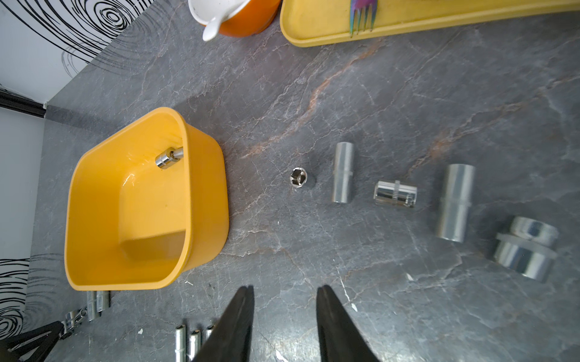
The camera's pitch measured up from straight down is 26 deg.
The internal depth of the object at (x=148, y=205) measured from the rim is 0.06 m.
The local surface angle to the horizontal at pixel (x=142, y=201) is 0 deg.
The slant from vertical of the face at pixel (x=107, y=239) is 4 deg.
